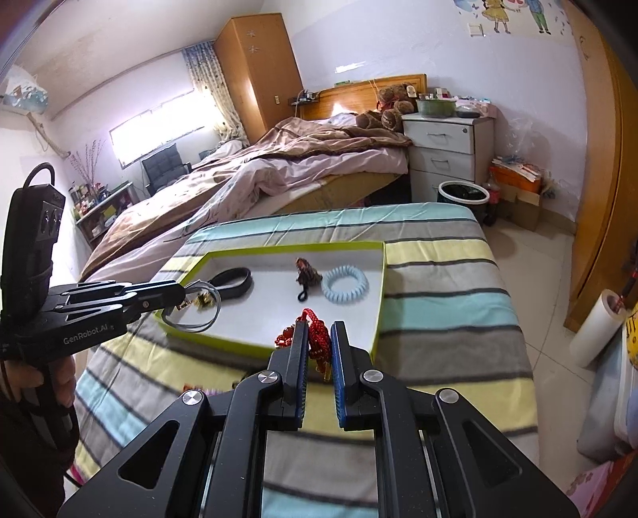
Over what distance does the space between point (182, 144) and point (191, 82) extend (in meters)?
0.825

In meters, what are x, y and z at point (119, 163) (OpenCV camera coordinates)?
(-2.257, -1.193, 1.926)

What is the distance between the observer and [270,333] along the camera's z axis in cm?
25.1

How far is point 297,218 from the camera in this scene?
44.8cm

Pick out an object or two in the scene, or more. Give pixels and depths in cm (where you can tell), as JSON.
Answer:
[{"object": "bed", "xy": [278, 171], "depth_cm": 92.3}, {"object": "wooden headboard", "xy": [359, 93], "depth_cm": 156.3}, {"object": "window", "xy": [156, 135]}, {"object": "patterned curtain", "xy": [207, 87], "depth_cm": 207.4}]

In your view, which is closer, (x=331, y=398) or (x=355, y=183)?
(x=331, y=398)

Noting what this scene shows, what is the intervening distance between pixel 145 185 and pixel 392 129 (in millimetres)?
2604

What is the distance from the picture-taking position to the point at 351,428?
6.6cm

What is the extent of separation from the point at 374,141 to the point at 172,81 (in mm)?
2656

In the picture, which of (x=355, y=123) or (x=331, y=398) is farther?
(x=355, y=123)

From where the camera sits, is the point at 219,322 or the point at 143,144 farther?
the point at 143,144

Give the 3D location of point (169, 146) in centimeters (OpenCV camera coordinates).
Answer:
(-165.1, -135.8, 213.0)

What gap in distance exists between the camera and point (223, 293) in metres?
0.305

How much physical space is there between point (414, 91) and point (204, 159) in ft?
7.531

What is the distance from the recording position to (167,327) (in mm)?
259

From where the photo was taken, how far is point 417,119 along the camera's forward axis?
96.9 centimetres

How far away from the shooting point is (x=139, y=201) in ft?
7.143

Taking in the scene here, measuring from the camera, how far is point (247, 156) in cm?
170.0
